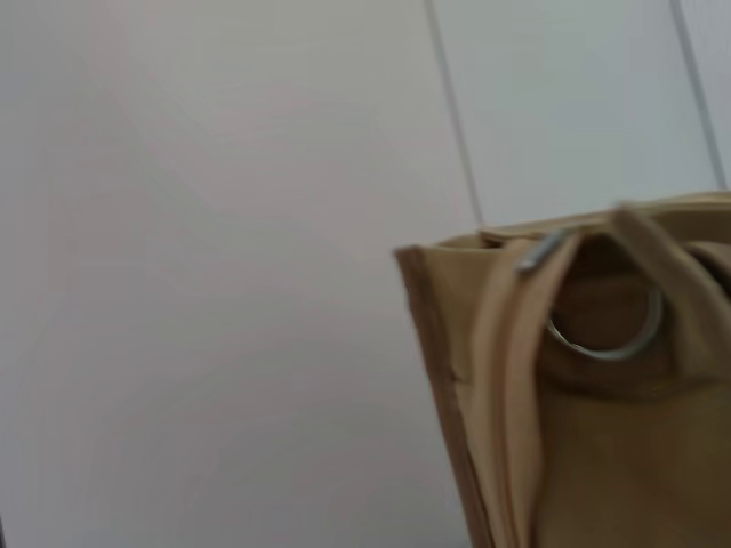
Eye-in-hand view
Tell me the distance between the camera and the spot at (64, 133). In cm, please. 41.5
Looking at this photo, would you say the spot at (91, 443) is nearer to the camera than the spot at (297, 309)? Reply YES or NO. YES
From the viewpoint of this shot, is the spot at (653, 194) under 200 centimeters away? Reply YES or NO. YES
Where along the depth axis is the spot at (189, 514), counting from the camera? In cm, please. 43.4
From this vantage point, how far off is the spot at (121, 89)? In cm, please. 43.1
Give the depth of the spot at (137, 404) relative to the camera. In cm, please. 42.4
